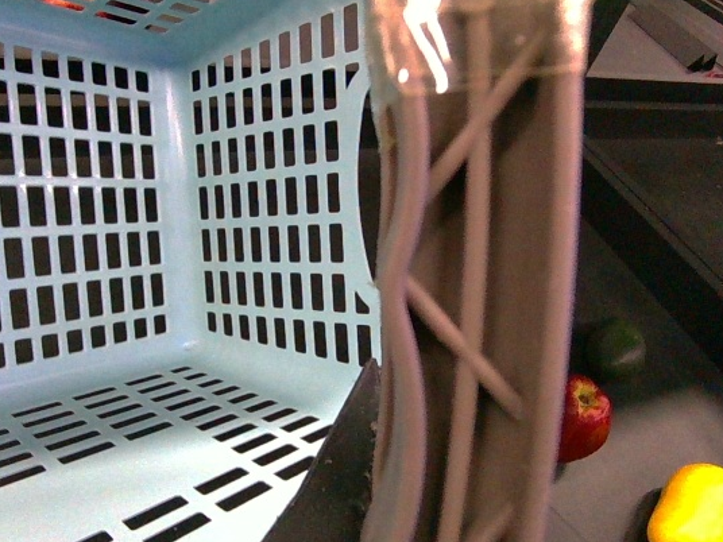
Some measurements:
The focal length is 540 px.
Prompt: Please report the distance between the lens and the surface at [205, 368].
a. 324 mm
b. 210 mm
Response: a. 324 mm

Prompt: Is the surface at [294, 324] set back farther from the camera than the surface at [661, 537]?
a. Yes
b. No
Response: b. No

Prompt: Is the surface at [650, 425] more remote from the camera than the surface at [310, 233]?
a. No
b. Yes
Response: b. Yes

